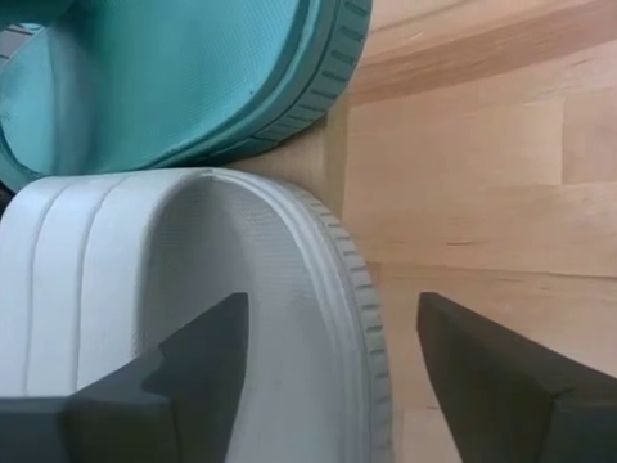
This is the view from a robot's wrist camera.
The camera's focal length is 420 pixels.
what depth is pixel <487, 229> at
about 24.1 cm

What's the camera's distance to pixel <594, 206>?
about 20.9 cm

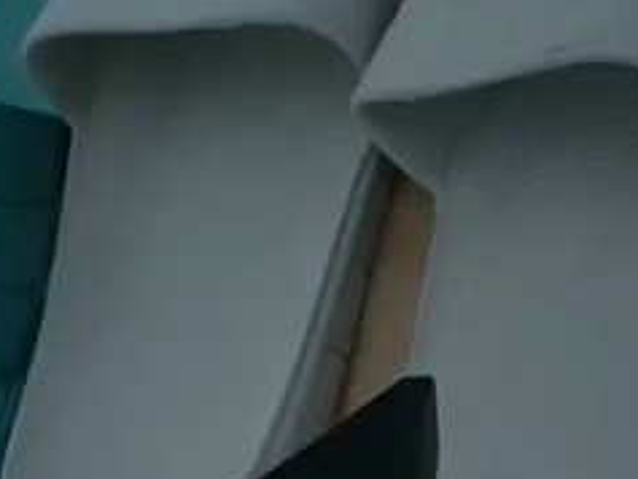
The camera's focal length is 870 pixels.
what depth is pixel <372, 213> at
about 23.5 cm

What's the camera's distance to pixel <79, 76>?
about 26.5 cm

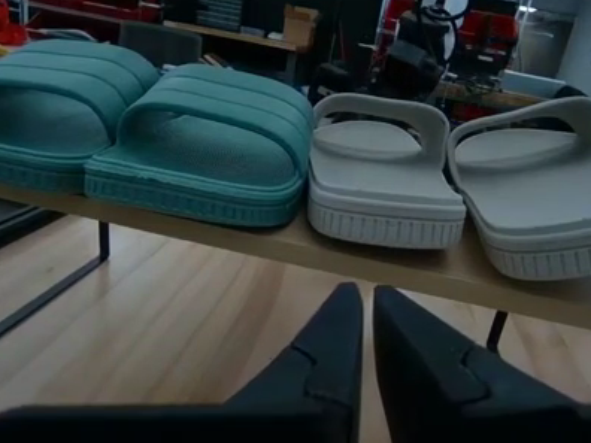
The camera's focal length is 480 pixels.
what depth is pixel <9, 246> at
about 48.7 cm

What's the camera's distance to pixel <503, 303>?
about 22.1 cm

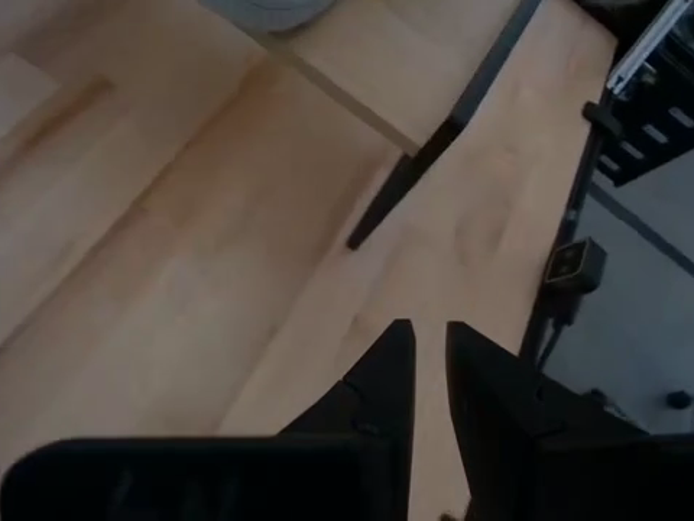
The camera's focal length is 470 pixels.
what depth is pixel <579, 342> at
about 155.4 cm

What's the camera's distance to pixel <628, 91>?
about 69.1 cm

